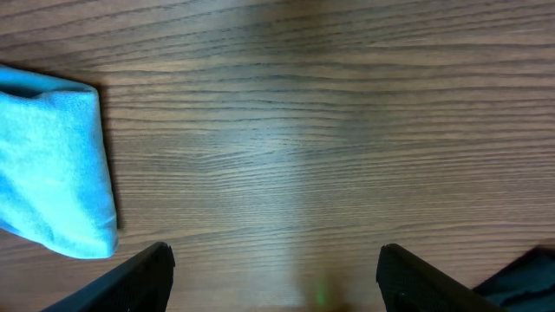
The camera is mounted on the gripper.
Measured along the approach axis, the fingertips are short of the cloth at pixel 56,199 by 10.0 centimeters.
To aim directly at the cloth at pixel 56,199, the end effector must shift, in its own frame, down.
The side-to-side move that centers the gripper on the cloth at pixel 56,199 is 16.2 centimeters to the left.
